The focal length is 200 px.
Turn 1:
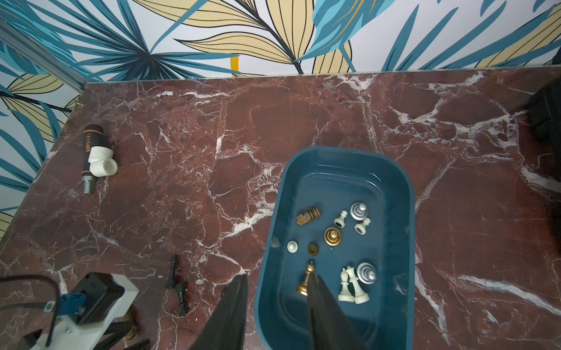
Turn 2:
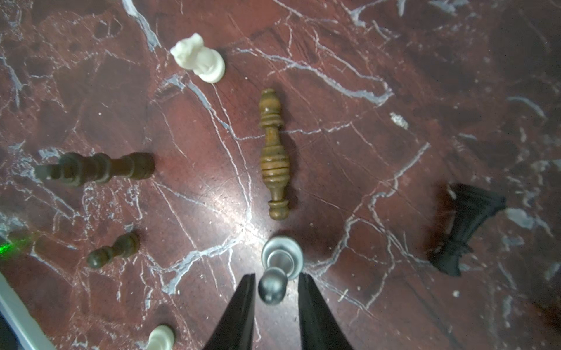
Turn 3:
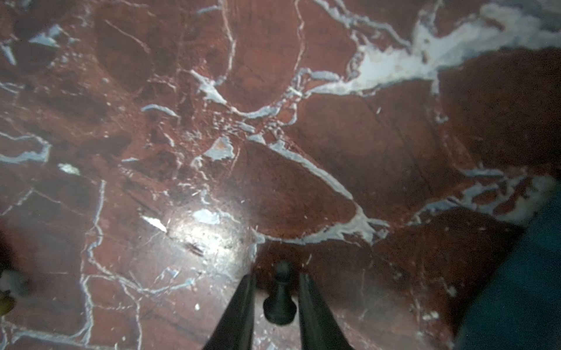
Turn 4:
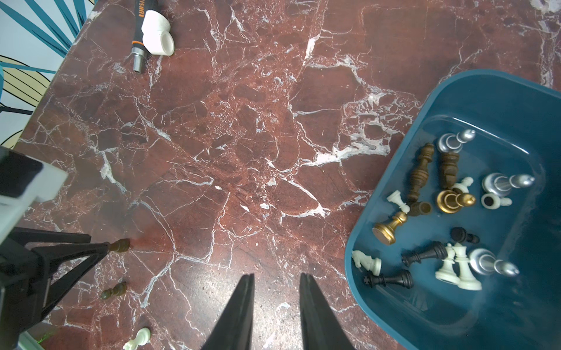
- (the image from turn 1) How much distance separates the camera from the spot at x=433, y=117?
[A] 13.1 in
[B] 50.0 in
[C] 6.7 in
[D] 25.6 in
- [A] 13.1 in
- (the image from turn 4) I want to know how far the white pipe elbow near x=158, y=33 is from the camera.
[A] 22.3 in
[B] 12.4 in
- [B] 12.4 in
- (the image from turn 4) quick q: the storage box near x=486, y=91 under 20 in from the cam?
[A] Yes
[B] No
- [A] Yes
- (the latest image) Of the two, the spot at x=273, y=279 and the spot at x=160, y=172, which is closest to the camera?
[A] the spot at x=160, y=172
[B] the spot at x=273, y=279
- [B] the spot at x=273, y=279
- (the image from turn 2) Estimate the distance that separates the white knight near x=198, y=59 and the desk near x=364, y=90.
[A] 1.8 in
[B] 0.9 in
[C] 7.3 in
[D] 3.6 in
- [D] 3.6 in
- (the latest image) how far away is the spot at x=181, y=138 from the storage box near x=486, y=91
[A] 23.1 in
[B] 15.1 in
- [B] 15.1 in
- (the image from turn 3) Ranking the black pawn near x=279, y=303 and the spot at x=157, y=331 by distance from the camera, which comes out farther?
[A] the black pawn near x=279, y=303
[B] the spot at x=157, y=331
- [B] the spot at x=157, y=331
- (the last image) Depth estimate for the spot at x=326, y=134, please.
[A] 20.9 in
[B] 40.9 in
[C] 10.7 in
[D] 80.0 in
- [C] 10.7 in
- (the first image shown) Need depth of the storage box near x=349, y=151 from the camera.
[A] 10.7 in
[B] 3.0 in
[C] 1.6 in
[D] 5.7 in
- [A] 10.7 in
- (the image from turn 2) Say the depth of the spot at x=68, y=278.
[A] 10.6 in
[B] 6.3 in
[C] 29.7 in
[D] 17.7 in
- [B] 6.3 in
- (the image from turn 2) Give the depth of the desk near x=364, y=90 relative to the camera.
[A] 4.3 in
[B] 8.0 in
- [A] 4.3 in
